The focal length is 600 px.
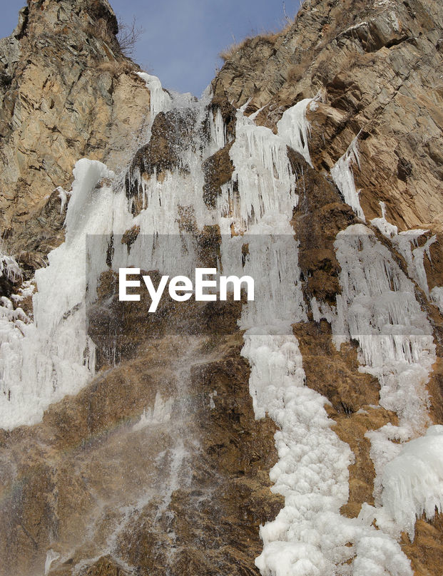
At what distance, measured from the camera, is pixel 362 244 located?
14.0 meters

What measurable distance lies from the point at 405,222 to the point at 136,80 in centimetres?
1187

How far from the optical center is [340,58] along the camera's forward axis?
1851cm

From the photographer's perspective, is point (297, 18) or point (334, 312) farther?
point (297, 18)

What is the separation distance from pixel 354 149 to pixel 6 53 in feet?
46.4

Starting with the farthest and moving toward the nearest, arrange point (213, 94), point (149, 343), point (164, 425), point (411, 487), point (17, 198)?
point (213, 94) → point (17, 198) → point (149, 343) → point (164, 425) → point (411, 487)

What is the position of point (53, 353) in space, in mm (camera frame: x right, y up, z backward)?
(-4040, -1579, -14298)

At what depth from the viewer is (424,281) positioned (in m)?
14.4

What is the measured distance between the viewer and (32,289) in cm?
1571

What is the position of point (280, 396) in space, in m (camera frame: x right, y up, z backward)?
(1.13, -2.10, -11.74)

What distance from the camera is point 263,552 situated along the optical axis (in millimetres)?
9241

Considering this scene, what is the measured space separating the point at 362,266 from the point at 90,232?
25.5ft

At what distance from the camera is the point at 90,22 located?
78.2 feet

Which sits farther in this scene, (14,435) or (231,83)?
(231,83)

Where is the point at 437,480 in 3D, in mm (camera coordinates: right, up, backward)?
(3169, -2836, -9075)

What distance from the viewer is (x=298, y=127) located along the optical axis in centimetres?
1786

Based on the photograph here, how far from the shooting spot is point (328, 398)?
1170 cm

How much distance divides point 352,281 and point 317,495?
5.30 metres

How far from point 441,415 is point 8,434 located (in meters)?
8.78

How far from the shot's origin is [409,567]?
833 centimetres

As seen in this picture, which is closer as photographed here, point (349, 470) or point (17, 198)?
point (349, 470)

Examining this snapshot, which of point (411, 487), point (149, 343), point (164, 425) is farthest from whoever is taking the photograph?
point (149, 343)

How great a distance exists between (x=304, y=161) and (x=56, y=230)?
7448mm
